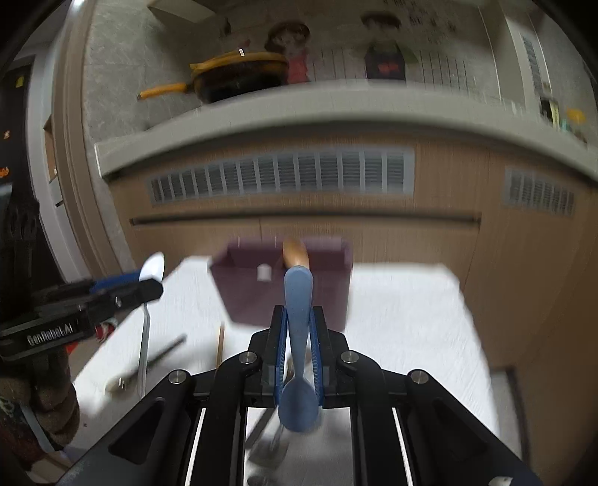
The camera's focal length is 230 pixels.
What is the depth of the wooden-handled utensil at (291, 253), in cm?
32.2
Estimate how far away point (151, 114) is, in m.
0.61
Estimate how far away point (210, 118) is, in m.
0.34
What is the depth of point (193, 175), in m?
0.44
